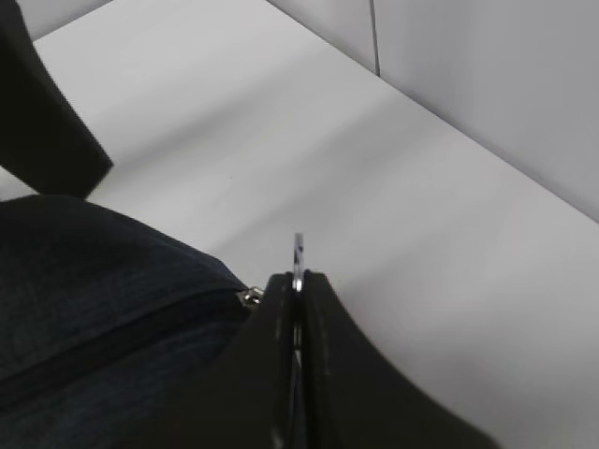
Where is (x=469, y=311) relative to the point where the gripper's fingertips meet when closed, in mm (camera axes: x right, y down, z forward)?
(96, 33, 141)

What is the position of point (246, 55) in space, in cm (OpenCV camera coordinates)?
(-5.8, -16.1, 48.8)

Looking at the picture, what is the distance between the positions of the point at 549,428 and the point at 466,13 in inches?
9.83

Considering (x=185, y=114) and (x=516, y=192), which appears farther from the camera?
(x=185, y=114)

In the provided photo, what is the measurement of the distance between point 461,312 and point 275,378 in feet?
0.70

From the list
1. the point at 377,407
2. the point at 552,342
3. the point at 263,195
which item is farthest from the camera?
the point at 263,195

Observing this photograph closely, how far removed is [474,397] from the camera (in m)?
0.23

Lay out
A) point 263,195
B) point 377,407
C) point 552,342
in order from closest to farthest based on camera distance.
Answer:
point 377,407
point 552,342
point 263,195

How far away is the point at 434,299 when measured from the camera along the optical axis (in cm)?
27.1

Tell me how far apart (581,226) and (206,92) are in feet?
1.13

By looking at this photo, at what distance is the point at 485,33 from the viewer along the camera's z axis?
0.991ft

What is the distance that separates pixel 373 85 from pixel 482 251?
0.19 m

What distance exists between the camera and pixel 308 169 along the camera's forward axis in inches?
14.24

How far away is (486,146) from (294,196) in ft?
0.49

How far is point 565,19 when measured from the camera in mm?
248

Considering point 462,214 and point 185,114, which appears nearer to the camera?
point 462,214

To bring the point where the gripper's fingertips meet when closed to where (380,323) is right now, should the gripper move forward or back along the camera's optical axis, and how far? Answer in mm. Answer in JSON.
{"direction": "forward", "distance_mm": 148}

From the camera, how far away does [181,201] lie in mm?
371

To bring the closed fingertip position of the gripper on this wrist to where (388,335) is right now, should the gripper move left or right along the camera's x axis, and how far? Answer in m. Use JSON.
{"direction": "right", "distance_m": 0.051}

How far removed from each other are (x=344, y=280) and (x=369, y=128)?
0.473ft

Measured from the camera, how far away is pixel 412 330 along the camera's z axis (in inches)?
10.30

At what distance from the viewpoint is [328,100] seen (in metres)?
0.41

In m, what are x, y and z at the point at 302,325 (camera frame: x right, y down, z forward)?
(0.000, 0.025, 0.098)

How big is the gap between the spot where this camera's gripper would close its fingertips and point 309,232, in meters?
0.20

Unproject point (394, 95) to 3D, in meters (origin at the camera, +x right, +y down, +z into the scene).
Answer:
(0.080, -0.097, 0.399)

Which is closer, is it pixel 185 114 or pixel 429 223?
pixel 429 223

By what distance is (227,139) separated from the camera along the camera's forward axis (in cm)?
40.7
